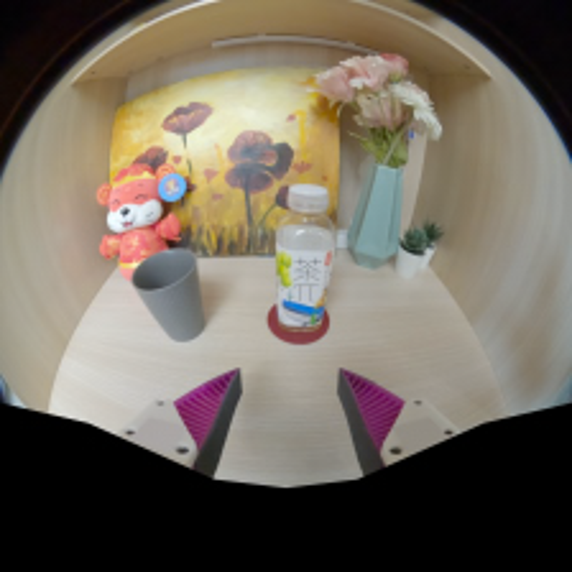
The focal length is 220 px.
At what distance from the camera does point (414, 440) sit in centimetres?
6.0

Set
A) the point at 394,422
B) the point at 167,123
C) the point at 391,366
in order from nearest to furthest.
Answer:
the point at 394,422 < the point at 391,366 < the point at 167,123

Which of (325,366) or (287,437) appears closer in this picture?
(287,437)

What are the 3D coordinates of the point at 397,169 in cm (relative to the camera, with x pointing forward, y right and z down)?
(30.2, 18.3, -19.2)

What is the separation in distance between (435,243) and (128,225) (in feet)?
2.009

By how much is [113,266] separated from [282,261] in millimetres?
445

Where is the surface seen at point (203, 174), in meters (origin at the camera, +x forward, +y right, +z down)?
(0.361, -0.157, -0.206)

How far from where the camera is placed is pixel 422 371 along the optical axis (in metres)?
0.246

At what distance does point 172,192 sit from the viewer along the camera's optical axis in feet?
1.094

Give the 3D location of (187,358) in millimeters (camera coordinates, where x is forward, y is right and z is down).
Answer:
(262, -130, 97)

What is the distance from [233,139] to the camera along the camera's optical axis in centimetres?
33.5

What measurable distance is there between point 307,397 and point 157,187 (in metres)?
0.398

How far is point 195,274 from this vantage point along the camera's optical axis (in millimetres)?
243

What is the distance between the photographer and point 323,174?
0.374m

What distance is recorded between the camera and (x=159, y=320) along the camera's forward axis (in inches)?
9.65

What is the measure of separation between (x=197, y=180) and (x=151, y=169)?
9.6cm

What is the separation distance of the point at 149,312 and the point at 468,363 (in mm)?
528

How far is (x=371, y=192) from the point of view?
0.336 m

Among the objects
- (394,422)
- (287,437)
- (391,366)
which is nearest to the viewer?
(394,422)

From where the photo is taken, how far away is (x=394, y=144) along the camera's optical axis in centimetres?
27.3

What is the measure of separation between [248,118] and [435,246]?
0.464 m

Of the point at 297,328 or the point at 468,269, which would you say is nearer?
the point at 297,328
